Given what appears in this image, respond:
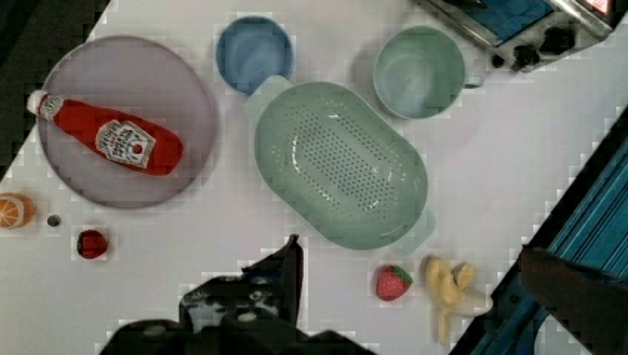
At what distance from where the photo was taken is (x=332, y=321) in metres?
0.662

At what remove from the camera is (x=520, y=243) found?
664 millimetres

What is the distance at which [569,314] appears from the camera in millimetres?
139

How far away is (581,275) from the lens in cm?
13.4

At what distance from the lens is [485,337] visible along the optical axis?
0.669 meters

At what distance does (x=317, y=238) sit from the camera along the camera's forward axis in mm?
662

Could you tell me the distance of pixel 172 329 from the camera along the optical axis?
9.6 cm
